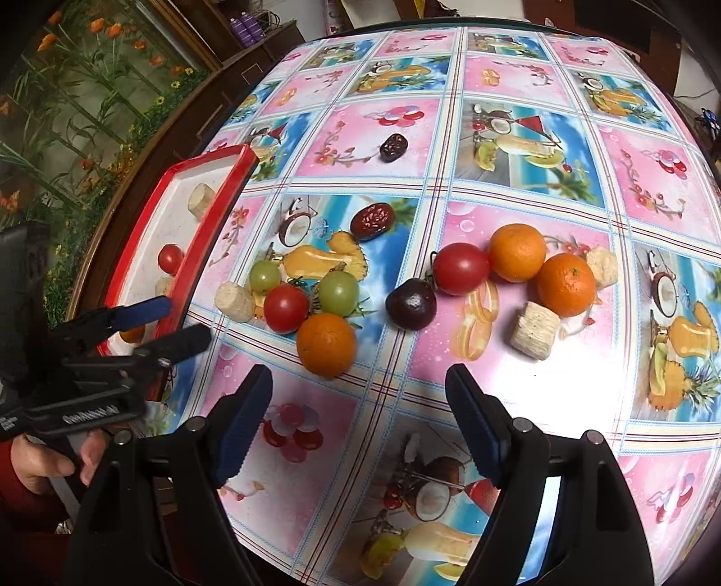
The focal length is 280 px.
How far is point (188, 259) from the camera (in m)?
0.222
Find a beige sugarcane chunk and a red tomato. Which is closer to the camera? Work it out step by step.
Beige sugarcane chunk: at (536, 326), depth ≈ 11.3 cm
Red tomato: at (462, 267), depth ≈ 13.4 cm
Depths: 11.3 < 13.4
Answer: beige sugarcane chunk
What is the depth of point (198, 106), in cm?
84.6
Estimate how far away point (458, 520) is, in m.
0.107
